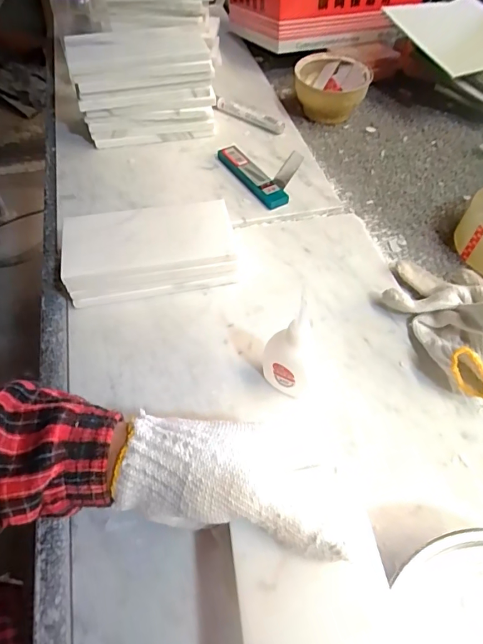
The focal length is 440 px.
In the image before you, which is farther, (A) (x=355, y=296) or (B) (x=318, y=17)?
(B) (x=318, y=17)

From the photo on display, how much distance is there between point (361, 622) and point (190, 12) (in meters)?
0.691

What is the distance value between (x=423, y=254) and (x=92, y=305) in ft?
1.097

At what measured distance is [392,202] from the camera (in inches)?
19.75

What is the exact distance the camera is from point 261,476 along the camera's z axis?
23.0 cm

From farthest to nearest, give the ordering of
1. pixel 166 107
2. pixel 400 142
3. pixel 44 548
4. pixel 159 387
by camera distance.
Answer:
pixel 400 142
pixel 166 107
pixel 159 387
pixel 44 548

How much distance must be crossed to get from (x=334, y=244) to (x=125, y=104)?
285 millimetres

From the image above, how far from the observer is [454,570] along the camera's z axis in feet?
0.771

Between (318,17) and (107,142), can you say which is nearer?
(107,142)

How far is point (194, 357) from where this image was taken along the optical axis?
14.26 inches

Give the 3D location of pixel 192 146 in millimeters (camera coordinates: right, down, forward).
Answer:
(-61, -217, 540)

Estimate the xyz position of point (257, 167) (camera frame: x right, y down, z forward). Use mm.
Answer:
(19, -182, 514)

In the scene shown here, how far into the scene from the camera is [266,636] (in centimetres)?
21.1

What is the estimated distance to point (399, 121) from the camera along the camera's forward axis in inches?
23.87

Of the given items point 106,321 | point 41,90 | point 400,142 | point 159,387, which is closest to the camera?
point 159,387

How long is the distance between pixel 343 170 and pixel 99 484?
1.493ft

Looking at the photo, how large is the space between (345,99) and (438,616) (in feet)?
1.791

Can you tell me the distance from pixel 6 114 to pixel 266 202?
7.038ft

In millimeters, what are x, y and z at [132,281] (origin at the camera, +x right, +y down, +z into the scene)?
(-94, -35, 377)

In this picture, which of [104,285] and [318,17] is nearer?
[104,285]

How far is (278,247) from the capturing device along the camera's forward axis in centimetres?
43.7

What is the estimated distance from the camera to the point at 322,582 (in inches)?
8.61

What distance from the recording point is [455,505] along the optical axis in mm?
298
